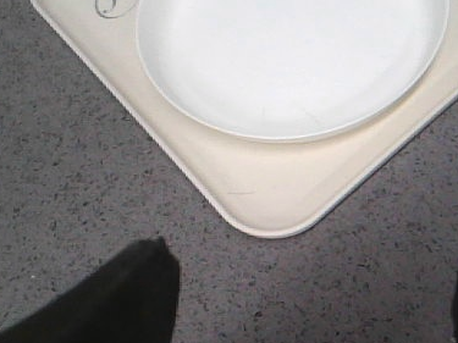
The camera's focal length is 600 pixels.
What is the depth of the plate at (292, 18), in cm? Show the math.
Actual span ≈ 18.2 cm
Edge pixels: (137, 18), (446, 18)
Span in pixels = 446 - 137 = 309 px
Distance = focal length × actual span / span in pixels = 600 × 18.2 / 309 = 35.3 cm
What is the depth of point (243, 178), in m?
0.321
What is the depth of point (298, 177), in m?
0.318
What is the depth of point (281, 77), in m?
0.348
